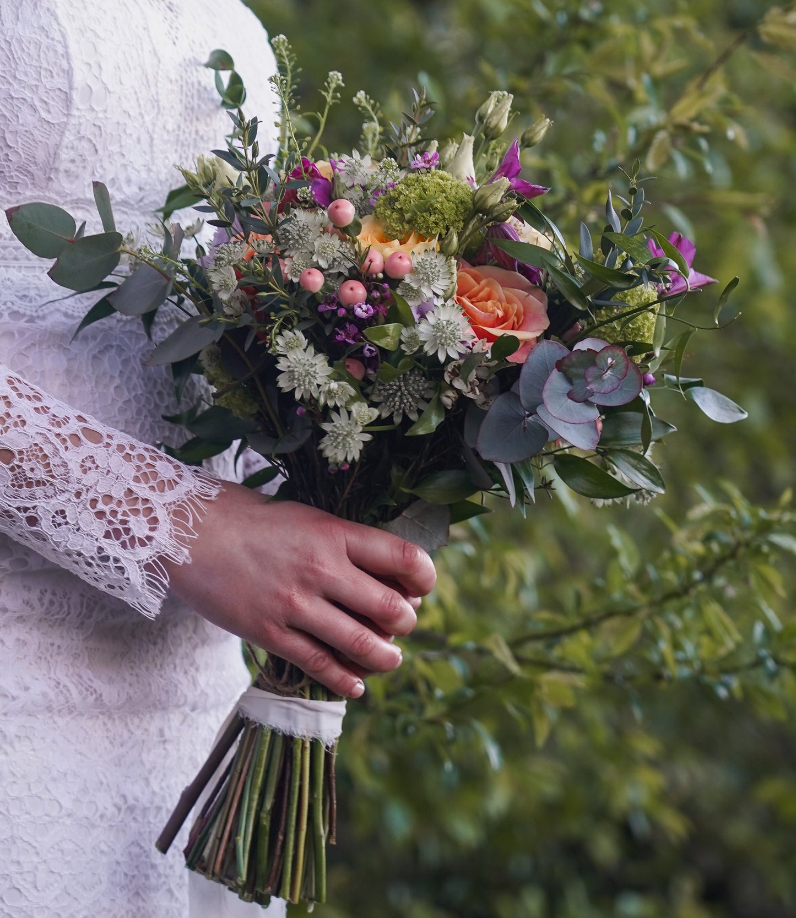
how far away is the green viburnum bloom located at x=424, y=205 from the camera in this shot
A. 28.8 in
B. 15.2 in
A. 28.8 in
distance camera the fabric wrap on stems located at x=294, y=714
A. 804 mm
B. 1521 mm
A. 804 mm
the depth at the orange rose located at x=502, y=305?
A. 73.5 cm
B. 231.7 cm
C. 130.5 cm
A. 73.5 cm
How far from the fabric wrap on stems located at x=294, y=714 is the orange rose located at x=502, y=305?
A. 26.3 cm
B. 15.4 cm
A. 26.3 cm
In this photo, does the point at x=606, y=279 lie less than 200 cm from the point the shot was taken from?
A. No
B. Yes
B. Yes
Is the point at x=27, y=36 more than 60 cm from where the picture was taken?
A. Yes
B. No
A. Yes
